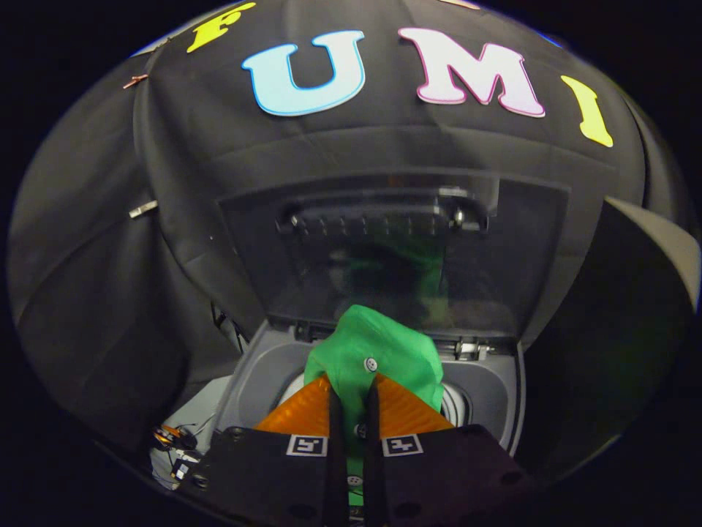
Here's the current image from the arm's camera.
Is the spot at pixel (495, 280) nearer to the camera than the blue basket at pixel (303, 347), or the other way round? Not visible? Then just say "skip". skip
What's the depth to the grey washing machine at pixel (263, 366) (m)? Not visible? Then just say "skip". Approx. 0.300 m
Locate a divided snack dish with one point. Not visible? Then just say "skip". skip
